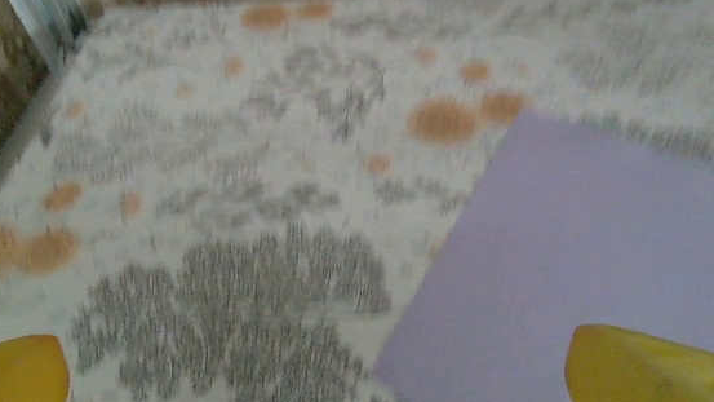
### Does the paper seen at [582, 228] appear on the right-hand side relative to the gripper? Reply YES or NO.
YES.

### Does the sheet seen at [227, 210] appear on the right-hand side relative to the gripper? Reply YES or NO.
NO.

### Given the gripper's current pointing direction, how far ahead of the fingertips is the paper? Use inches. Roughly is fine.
About 6in.

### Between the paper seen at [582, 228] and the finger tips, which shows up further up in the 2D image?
The paper seen at [582, 228].

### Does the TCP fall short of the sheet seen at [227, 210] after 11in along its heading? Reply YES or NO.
NO.

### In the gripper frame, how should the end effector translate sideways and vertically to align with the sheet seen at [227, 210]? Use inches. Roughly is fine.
Left by 2in and down by 3in.

